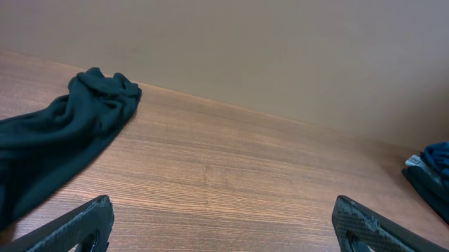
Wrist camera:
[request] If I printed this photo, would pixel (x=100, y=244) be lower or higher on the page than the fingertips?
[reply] lower
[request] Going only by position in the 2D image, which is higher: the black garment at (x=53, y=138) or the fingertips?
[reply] the black garment at (x=53, y=138)
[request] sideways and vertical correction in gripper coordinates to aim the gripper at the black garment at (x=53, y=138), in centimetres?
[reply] left: 20.8 centimetres, down: 6.2 centimetres
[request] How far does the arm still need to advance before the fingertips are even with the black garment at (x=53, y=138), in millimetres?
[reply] approx. 169 millimetres
